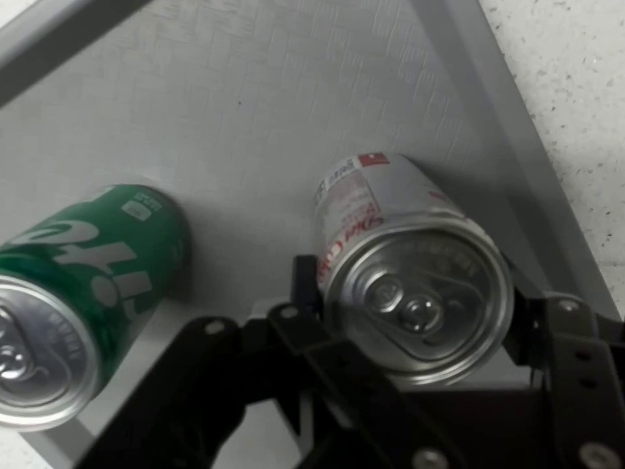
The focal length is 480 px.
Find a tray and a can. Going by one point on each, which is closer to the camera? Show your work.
Tray: pixel (210, 101), depth ≈ 21.8 cm
Can: pixel (28, 324), depth ≈ 13.8 cm
Compare the depths: 13.8 < 21.8
Answer: can
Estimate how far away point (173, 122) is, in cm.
22.1
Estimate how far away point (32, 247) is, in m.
0.15
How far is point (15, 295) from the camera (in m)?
0.14
